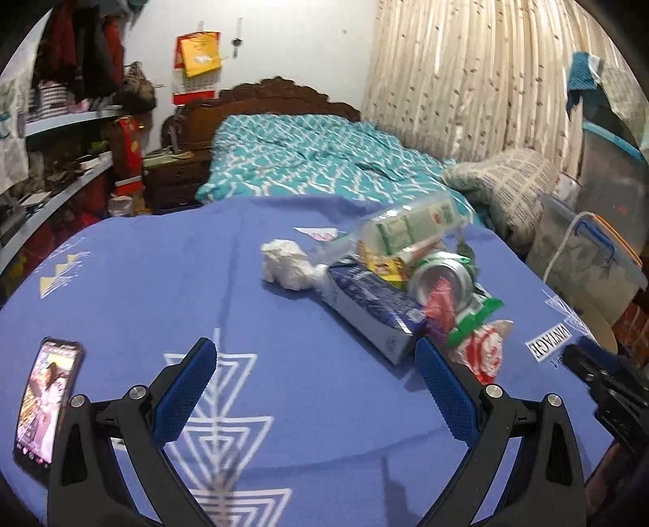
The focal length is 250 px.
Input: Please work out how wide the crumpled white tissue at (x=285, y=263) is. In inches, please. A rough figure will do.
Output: 2 in
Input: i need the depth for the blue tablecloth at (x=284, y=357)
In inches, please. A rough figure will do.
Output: 8 in
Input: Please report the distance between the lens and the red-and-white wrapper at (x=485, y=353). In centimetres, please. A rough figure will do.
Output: 17 cm
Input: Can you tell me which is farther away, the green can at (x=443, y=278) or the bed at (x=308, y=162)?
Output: the bed
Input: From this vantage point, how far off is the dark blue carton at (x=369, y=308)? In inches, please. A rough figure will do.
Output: 9 in
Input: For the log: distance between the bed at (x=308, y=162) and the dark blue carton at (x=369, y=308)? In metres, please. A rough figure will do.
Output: 1.02 m
